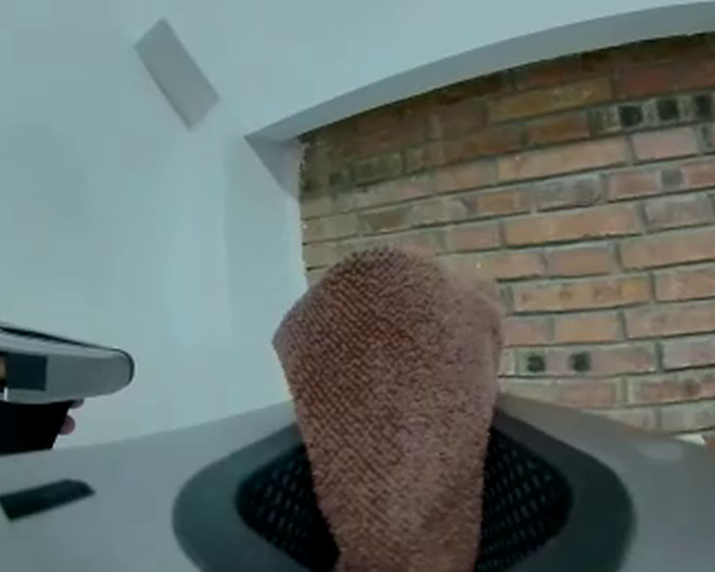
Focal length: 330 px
Of point x=594, y=91 and point x=374, y=142, which sits deeper in the scene? Tell me briefly. For point x=594, y=91 versus point x=374, y=142, the deeper object is point x=374, y=142.
Do you see a reddish-brown cloth anywhere? Yes or no? Yes
hey which is further back, point x=696, y=378 or point x=316, y=226
Tell me briefly. Comparing how far point x=696, y=378 and point x=316, y=226 are from the camera, the farther is point x=316, y=226.
